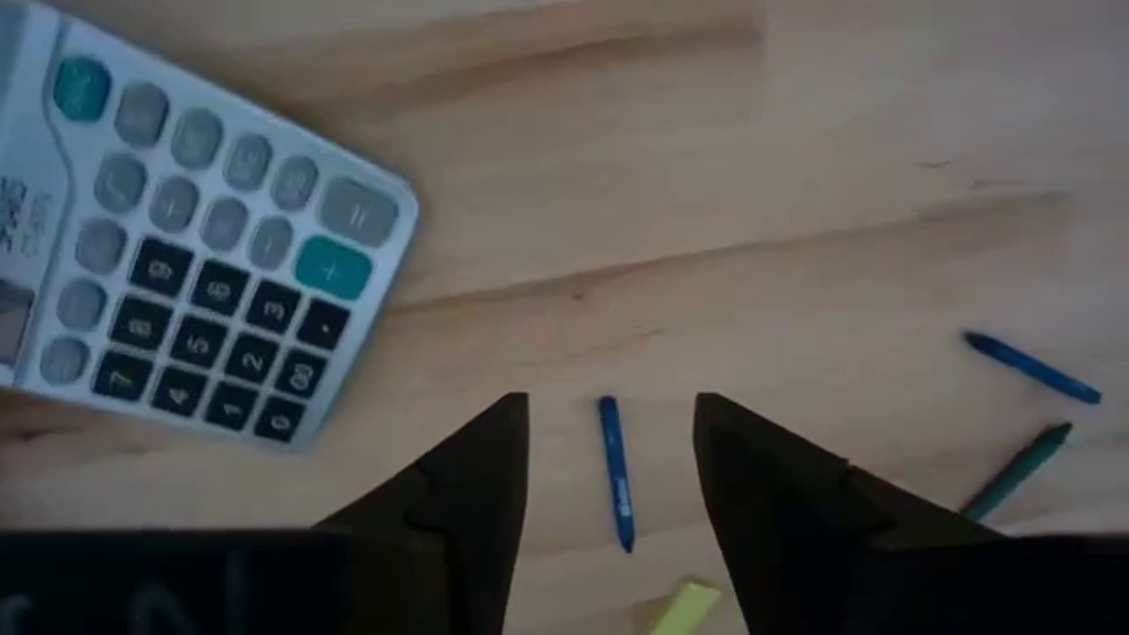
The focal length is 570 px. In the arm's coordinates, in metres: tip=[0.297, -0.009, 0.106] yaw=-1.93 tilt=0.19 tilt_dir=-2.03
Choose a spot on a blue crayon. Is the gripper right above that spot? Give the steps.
Blue crayon: at (614, 468)
Where the gripper would land: (536, 262)
Offset right in the image ≈ 0.033 m
Offset up in the image ≈ -0.097 m
Image right, in the arm's axes = (cos(yaw), sin(yaw)) = (cos(-1.93), sin(-1.93)) = (-0.352, -0.936)
Image up, in the arm's axes = (-sin(yaw), cos(yaw)) = (0.936, -0.352)
Move = offset right × image right + offset up × image up = 0.033 × (-0.352, -0.936) + (-0.097) × (0.936, -0.352) = (-0.102, 0.003) m
Target = tip + move = (0.297, -0.009) + (-0.102, 0.003) = (0.195, -0.006) m
Distance to move = √((-0.102)² + 0.003²) = 0.102 m
Lined up (within 0.02 m)? 0.102 ≥ 0.02, so no
